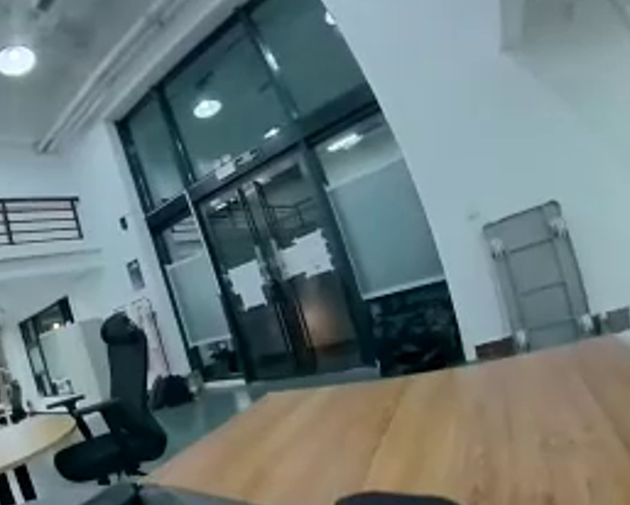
Query: Please tell me the depth of point (481, 212) as seen from the camera.
A) 16.8 feet
B) 10.3 feet
C) 27.5 feet
Result: B)
Query: What distance separates point (364, 13) from the camera?
A) 37.4 feet
B) 20.1 feet
C) 5.8 feet
D) 10.8 feet
Result: D)
Query: Tell me how far into the scene point (376, 69) sits, measured from the camera.
A) 11.0 feet
B) 19.0 feet
Result: A)
Query: Find how much deeper point (185, 64) is than point (383, 344) in this image.
A) 2.9 feet
B) 5.2 feet
Result: A)
Query: is point (359, 187) further away than 24 feet from cam
A) Yes
B) No
Result: B)
Query: Tell me the distance from the viewpoint to point (91, 1).
A) 11.0 feet
B) 21.9 feet
C) 44.0 feet
D) 5.5 feet
Result: A)
